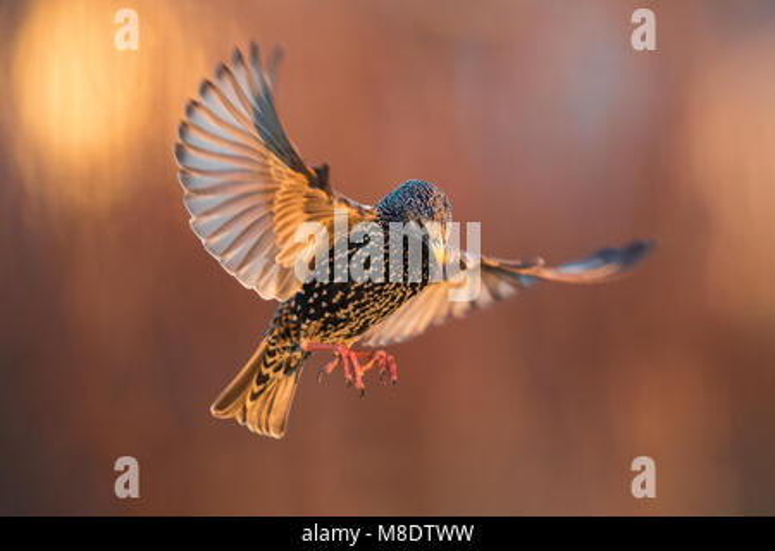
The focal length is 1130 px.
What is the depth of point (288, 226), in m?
0.567
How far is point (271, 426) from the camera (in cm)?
60.7
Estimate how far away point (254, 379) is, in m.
0.619
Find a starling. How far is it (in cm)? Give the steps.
Location: (269, 247)
Endpoints: (176, 157), (610, 278)
Size in pixels = √((610 − 176)² + (278 − 157)²) = 451 px
True size ≈ 22.5 cm
Distance = focal length × true size ÷ size in pixels = 1130 × 22.5 ÷ 451 = 56.4 cm
